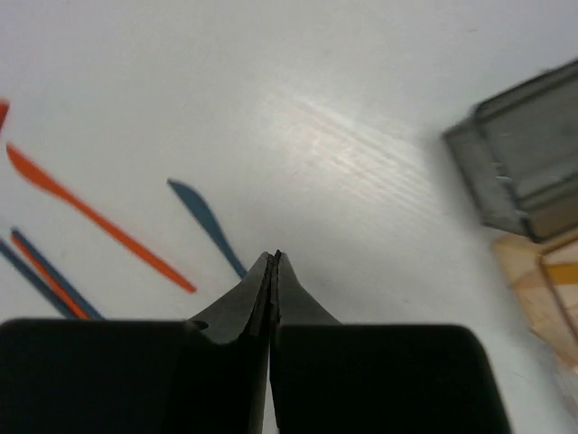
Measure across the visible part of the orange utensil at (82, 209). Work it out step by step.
True size ≈ 18.0 cm
Edge pixels: (7, 152), (185, 289)
Size in the image = √((185 − 7)² + (289 − 152)²) = 225 px
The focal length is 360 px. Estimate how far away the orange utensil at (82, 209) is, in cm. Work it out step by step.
Depth = focal length × true size / size in the image = 360 × 18.0 / 225 = 28.8 cm
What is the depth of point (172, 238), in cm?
27.0
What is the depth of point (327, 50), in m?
0.250
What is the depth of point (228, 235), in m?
0.265
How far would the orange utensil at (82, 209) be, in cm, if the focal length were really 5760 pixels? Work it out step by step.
Depth = focal length × true size / size in the image = 5760 × 18.0 / 225 = 460.8 cm
